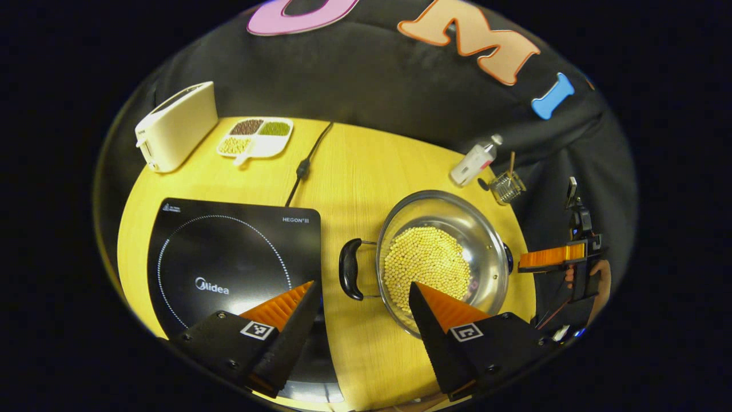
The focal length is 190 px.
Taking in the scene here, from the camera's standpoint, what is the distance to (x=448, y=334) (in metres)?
0.07

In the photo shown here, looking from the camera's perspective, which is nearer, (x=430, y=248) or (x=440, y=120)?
(x=430, y=248)

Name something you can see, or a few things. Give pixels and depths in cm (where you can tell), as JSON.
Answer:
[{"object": "wooden table", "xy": [354, 171], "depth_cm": 36.3}, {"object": "black induction cooktop", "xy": [228, 252], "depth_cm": 16.5}, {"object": "white toaster", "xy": [175, 126]}, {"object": "steel pot", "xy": [457, 211], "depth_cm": 29.6}]

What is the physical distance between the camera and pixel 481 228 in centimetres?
29.0

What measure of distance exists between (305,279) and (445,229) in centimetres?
25.3

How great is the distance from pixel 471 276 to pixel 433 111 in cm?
46.3

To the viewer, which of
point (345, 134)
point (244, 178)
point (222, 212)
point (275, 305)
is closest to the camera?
point (275, 305)

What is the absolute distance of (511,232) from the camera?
16.44 inches

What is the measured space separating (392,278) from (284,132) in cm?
40.3

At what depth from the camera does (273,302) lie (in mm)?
100

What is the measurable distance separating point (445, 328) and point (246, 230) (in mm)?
226

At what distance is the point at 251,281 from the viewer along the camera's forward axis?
158 mm

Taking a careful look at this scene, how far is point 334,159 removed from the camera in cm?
36.6

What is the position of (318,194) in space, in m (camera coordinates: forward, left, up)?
(0.307, 0.084, 0.029)

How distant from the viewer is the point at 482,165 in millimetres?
342

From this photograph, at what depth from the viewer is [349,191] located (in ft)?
1.08

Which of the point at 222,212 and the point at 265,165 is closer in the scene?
the point at 222,212

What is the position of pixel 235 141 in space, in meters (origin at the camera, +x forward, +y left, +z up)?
(0.303, 0.293, 0.171)
